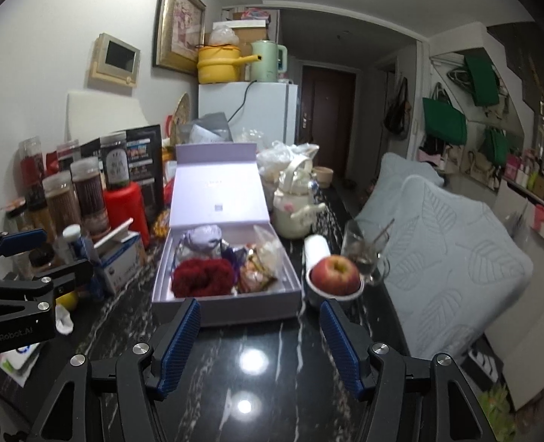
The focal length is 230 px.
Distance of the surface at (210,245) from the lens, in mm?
406mm
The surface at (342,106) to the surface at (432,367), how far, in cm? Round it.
412cm
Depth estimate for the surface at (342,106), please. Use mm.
3472mm
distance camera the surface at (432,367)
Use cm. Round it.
6cm
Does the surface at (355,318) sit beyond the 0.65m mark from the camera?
no
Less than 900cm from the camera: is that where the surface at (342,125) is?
yes
